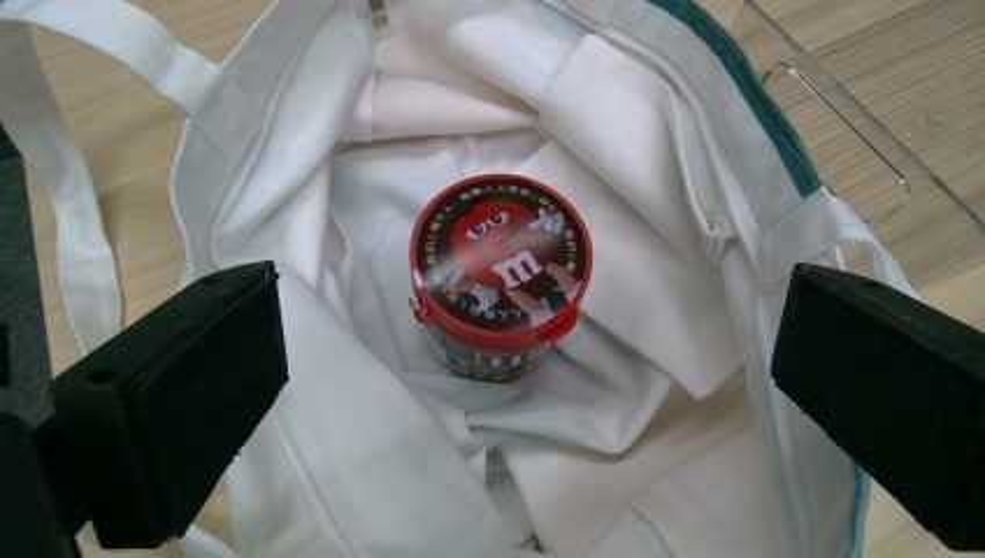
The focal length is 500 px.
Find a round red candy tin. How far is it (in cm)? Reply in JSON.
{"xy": [500, 245], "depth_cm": 17.3}
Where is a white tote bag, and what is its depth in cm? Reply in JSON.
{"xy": [642, 454], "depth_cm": 21.2}
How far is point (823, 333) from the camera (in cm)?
8.1
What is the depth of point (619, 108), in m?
0.25
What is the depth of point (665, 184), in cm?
23.9
